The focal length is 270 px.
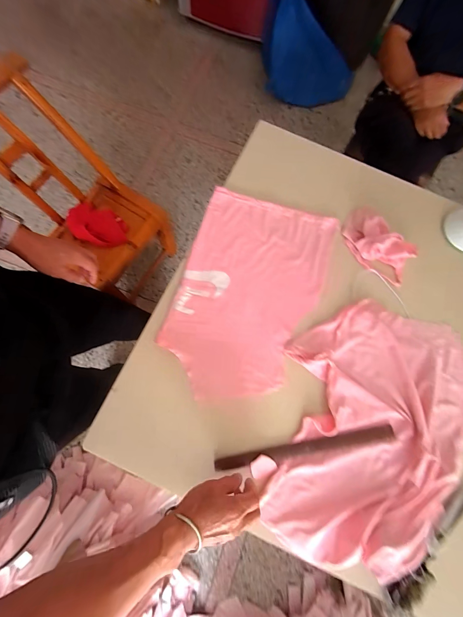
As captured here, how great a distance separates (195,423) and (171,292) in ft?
0.813

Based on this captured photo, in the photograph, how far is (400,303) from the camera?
0.541 metres

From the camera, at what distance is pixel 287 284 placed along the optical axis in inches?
21.41

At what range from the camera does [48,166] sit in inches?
30.66

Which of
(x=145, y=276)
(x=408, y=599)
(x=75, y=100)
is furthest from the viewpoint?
(x=75, y=100)

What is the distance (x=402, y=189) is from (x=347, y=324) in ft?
1.056

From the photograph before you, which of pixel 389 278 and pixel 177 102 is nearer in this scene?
pixel 389 278

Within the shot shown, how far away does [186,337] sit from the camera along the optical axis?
19.96 inches

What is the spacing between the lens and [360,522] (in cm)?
43.9

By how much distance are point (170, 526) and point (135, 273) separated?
1.037 m

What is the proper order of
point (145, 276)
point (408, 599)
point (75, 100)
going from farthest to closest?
point (75, 100)
point (145, 276)
point (408, 599)

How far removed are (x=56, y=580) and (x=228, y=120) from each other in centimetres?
162.5

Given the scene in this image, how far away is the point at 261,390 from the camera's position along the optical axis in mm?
497

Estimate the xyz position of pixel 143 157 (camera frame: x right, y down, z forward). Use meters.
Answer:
(-0.427, -0.735, 1.303)

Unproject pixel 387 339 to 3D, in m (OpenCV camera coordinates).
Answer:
(0.302, 0.060, 0.517)

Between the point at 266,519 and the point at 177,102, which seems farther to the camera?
the point at 177,102

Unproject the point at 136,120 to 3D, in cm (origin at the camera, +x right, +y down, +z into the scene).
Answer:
(-47.9, -94.3, 134.3)

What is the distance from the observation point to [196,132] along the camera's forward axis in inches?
52.52

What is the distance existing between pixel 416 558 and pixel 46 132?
1938 mm

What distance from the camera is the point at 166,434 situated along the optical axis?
46.8cm

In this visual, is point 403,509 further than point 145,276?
No

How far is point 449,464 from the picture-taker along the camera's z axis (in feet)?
1.539

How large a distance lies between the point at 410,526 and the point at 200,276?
556mm
